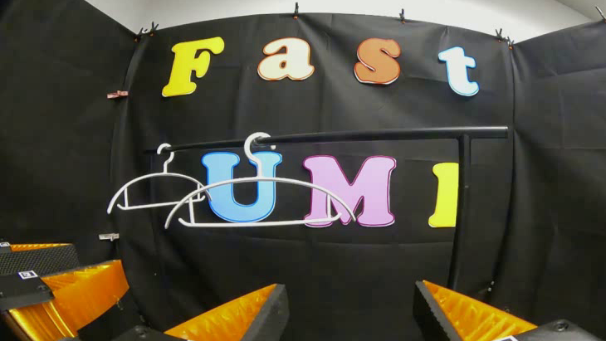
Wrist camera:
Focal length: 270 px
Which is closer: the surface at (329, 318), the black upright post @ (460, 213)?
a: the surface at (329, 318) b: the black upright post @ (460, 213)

b

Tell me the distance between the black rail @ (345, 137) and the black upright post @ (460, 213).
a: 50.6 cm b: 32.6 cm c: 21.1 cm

c

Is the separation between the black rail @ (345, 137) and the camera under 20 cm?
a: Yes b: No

b

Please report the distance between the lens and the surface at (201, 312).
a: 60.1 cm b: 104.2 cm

b

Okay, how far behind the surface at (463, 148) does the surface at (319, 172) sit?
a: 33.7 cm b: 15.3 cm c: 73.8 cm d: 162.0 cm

c

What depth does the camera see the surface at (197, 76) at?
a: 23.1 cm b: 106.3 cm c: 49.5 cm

b

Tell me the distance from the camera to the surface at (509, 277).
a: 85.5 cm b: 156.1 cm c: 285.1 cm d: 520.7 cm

a

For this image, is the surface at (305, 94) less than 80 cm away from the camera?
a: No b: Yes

a

